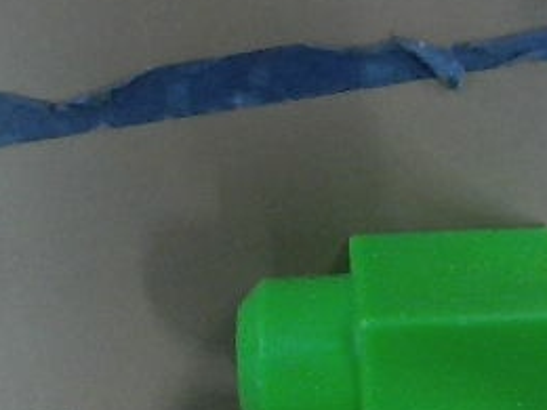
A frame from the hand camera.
Taking depth into account, the spot at pixel [440, 133] and the spot at pixel [447, 22] are 0.02 meters apart.
The photo places the spot at pixel [308, 148] at a depth of 0.18 meters.
Seen from the camera, the spot at pixel [440, 133] lies at a depth of 0.17 meters.
The distance separating the spot at pixel [148, 308] and the spot at pixel [497, 205] is roughly 0.07 meters.
The distance from the camera to the spot at pixel [497, 205] is 0.18 meters.
The camera's distance to the spot at pixel [447, 22] comes out to 0.17 meters.
Measured from the camera, the spot at pixel [148, 308] is 0.19 meters away.
